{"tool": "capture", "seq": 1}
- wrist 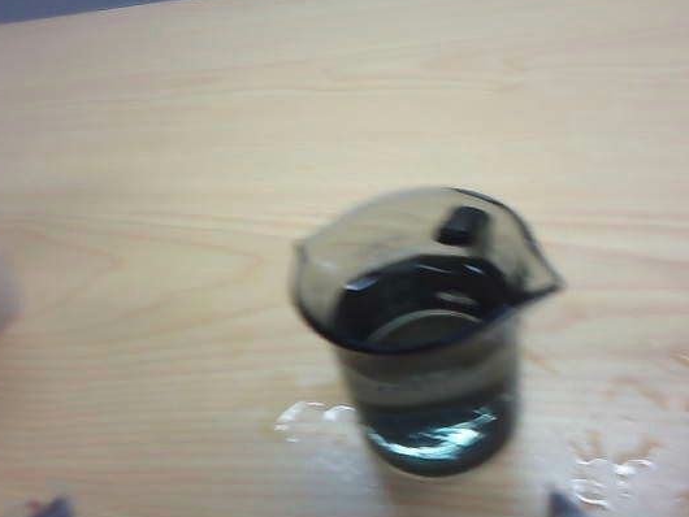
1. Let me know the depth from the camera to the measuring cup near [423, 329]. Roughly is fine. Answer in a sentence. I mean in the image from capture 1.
The range from the camera to the measuring cup near [423, 329] is 177 mm.
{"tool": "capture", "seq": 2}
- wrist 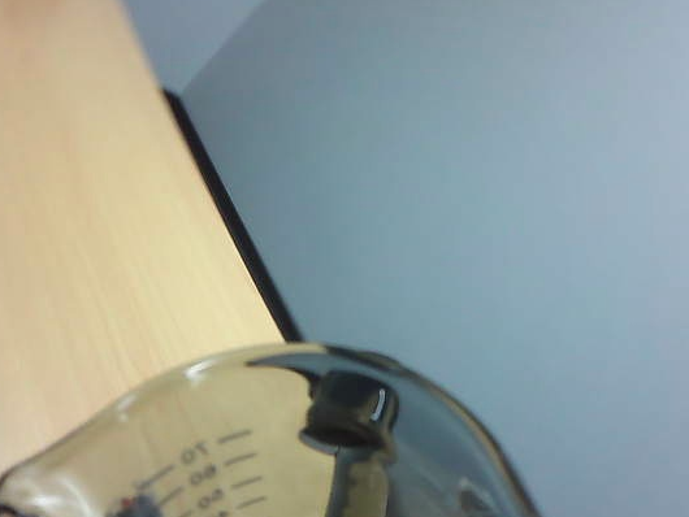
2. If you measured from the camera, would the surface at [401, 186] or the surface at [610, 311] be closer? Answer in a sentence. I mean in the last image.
From the camera's viewpoint, the closer of the surface at [401, 186] and the surface at [610, 311] is the surface at [610, 311].
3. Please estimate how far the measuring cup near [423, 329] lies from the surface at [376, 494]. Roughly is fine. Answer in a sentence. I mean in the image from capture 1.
As the crow flies, the measuring cup near [423, 329] to the surface at [376, 494] is 49 mm.
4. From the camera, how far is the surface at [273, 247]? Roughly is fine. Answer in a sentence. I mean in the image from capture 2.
Relative to the camera, the surface at [273, 247] sits at a depth of 1988 mm.
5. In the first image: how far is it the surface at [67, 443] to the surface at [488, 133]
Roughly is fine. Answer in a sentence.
The estimated distance from the surface at [488, 133] to the surface at [67, 443] is 225 mm.
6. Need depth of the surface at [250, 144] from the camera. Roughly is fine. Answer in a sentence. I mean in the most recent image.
The surface at [250, 144] appears at a camera distance of 2124 mm.
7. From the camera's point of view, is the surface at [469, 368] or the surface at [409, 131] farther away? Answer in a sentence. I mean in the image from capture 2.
When the surface at [409, 131] and the surface at [469, 368] are compared by camera distance, the farther is the surface at [409, 131].
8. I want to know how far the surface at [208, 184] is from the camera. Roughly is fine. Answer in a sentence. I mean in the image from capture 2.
The distance from the camera to the surface at [208, 184] is 2210 mm.
